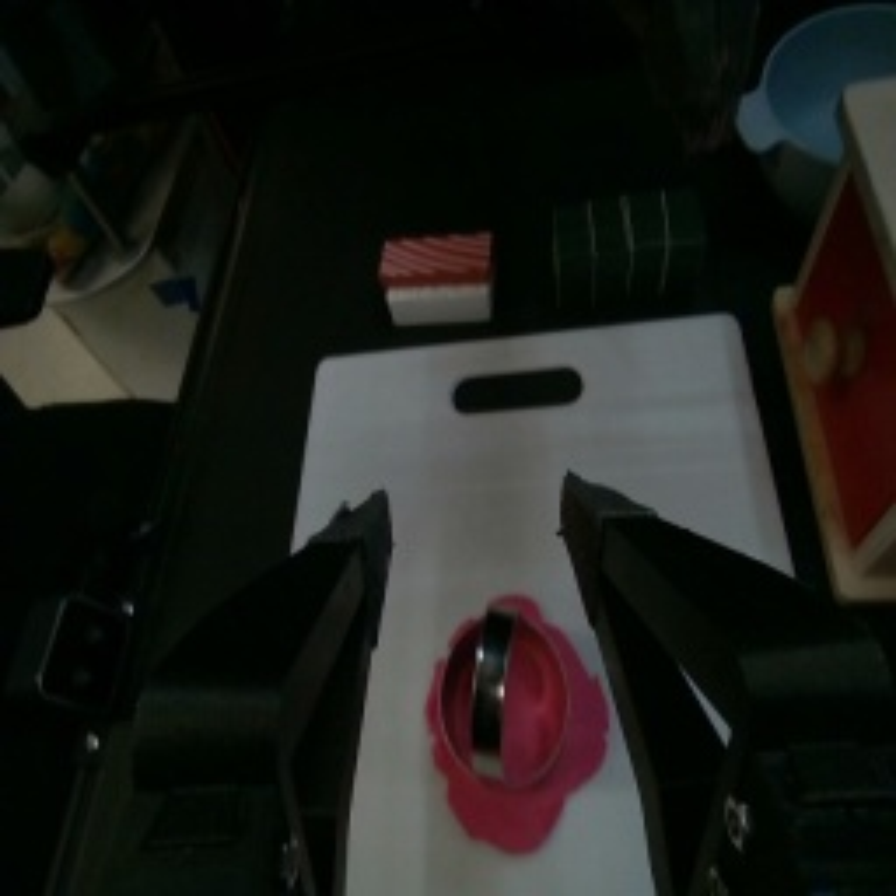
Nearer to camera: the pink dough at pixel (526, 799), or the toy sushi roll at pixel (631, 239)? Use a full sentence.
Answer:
Between the pink dough at pixel (526, 799) and the toy sushi roll at pixel (631, 239), the one more in the foreground is the pink dough.
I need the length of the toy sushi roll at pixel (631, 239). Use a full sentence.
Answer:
The object referred to as the toy sushi roll at pixel (631, 239) is roughly 8.9cm long.
